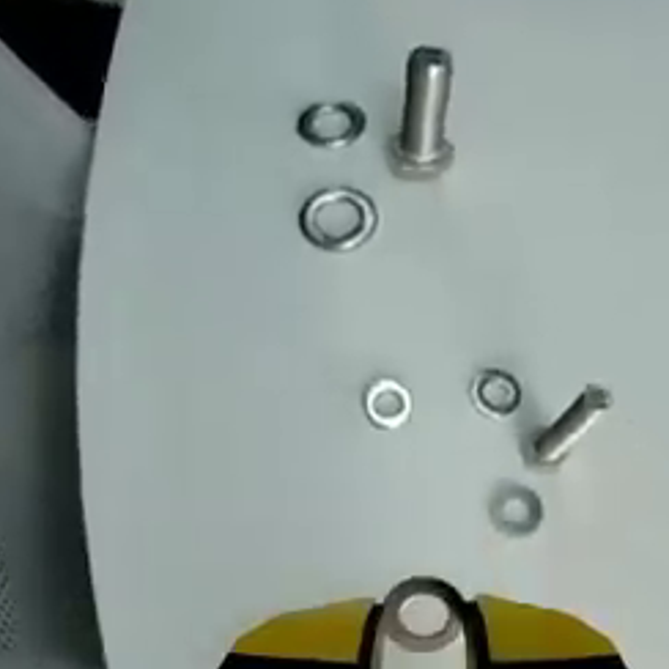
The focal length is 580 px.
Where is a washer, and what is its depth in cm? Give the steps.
Position in the image: (341, 196)
Endpoints: (300, 219), (376, 219)
Apparent span = 376 - 300 = 76 px
True span: about 3.5 cm
Distance = focal length * true span / apparent span = 580 * 3.5 / 76 = 26.7 cm
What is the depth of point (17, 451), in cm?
20.8
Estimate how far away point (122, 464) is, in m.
0.207
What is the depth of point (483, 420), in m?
0.223
